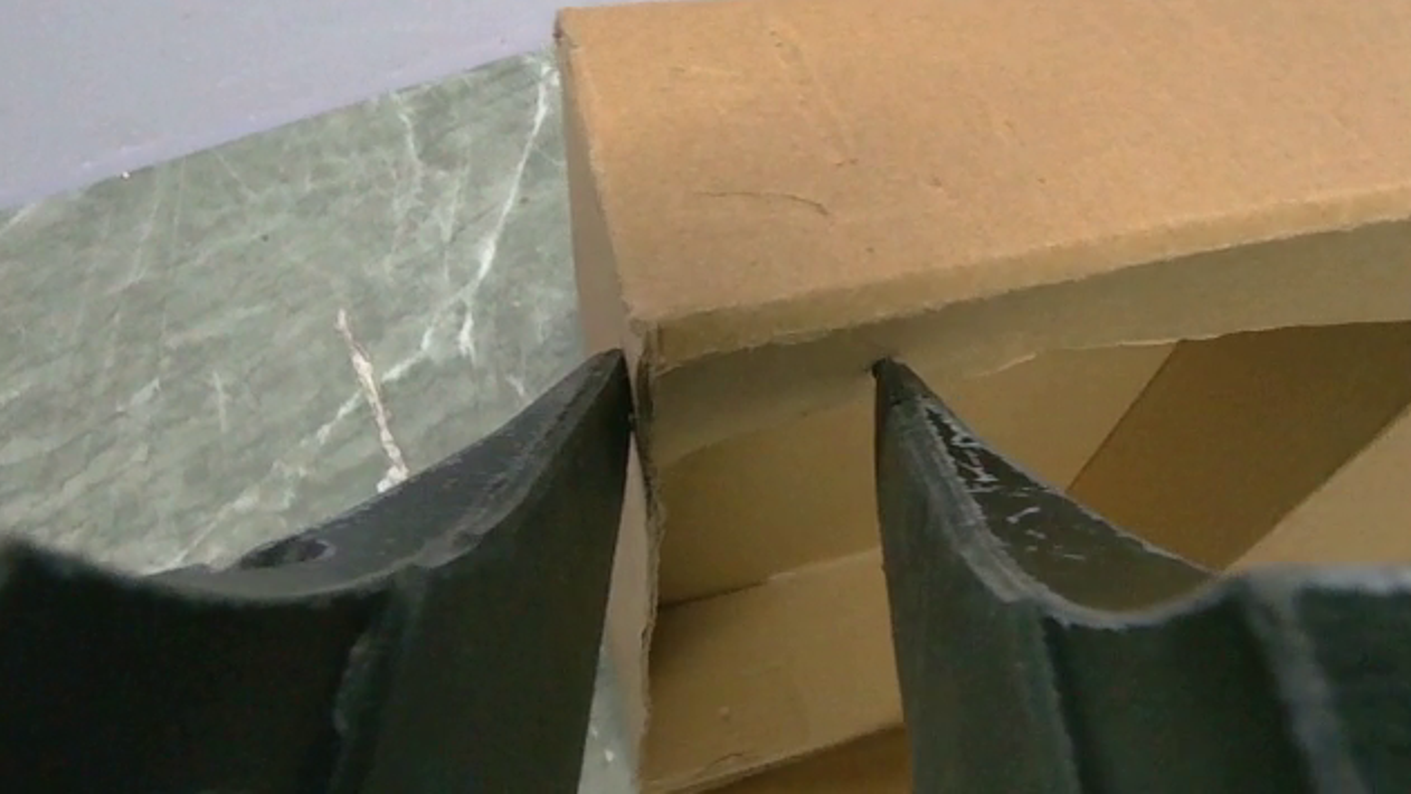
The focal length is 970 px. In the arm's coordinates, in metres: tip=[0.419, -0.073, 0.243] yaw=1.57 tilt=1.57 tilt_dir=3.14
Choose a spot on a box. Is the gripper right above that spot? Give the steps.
Box: pixel (1280, 224)
Spot straight below the gripper: (754, 376)
Error right in the picture ≈ 0.077 m
Error up in the picture ≈ 0.016 m
Picture right, in the arm's axes = (cos(yaw), sin(yaw)) = (cos(1.57), sin(1.57)) = (0.001, 1.000)
Picture up, in the arm's axes = (-sin(yaw), cos(yaw)) = (-1.000, 0.001)
Move = error right × picture right + error up × picture up = 0.077 × (0.001, 1.000) + 0.016 × (-1.000, 0.001) = (-0.016, 0.077) m
New position = tip + move = (0.419, -0.073) + (-0.016, 0.077) = (0.403, 0.004) m
Length of the move = √((-0.016)² + 0.077²) = 0.079 m
Lined up (within 0.02 m)? 0.079 ≥ 0.02, so no
